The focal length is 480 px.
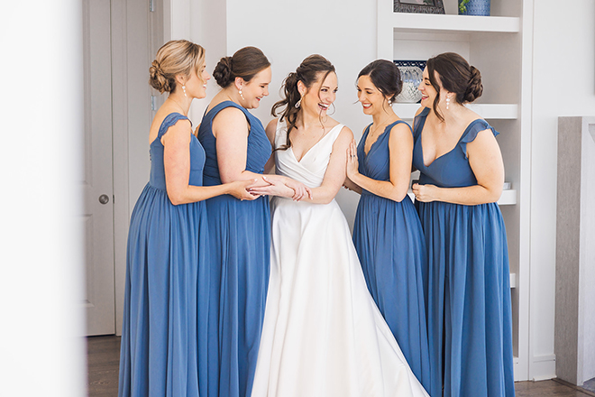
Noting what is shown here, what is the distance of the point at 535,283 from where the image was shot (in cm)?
312

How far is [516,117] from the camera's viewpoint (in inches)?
121

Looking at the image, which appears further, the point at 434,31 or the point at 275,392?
the point at 434,31

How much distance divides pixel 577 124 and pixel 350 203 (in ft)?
4.86

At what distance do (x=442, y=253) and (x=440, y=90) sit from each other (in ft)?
2.57

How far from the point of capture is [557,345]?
3.14 metres

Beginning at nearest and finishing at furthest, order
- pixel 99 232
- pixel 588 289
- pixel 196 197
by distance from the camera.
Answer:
pixel 196 197, pixel 588 289, pixel 99 232

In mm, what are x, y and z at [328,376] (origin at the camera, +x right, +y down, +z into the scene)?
(139, 798, 2172)

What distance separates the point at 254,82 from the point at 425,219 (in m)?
1.09

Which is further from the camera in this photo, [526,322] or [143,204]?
[526,322]

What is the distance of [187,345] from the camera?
2.04m

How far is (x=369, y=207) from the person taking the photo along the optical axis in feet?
8.03

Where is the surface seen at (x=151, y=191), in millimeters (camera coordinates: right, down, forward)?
(-644, -30, 2131)

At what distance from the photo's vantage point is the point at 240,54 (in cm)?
224

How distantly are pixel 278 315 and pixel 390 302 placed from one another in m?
0.55

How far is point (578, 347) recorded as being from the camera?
301cm

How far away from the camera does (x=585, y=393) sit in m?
2.88

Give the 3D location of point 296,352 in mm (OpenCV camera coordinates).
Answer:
(-6, 683, 2154)

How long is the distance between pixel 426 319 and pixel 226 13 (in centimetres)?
192

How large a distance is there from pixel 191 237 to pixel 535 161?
225cm

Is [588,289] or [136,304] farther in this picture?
[588,289]

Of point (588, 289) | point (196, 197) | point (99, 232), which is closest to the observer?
point (196, 197)

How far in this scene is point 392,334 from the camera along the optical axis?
2316 mm
